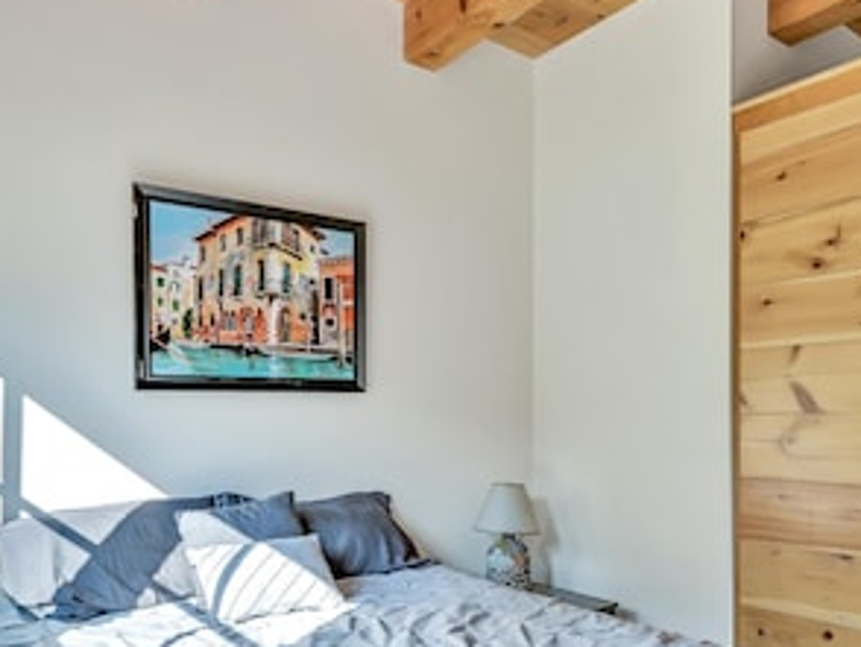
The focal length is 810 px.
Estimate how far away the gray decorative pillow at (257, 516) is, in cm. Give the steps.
Edges: (210, 513), (295, 500)
Real size ≈ 25.5 cm
Size in pixels = √((295 − 210)² + (513 − 500)²) = 86 px
Distance = focal length × real size ÷ size in pixels = 810 × 25.5 ÷ 86 = 240.2 cm
